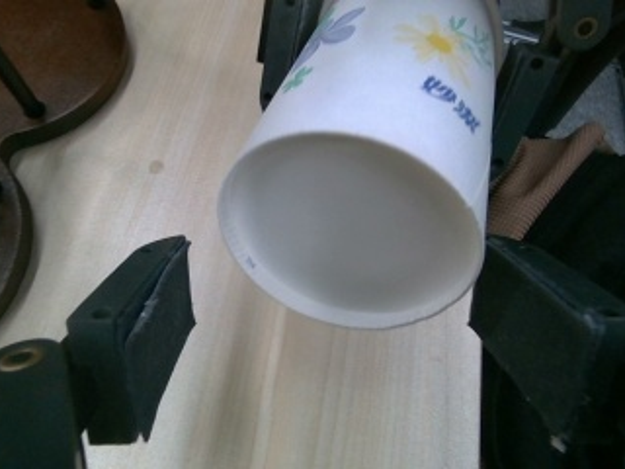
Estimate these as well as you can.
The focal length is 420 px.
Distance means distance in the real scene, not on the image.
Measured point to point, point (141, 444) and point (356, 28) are fourteen centimetres apart.
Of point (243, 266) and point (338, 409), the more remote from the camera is point (338, 409).
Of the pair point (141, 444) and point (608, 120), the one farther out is point (608, 120).
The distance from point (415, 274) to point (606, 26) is eight centimetres.
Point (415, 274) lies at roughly nine centimetres from the camera.
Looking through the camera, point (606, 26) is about ten centimetres away.
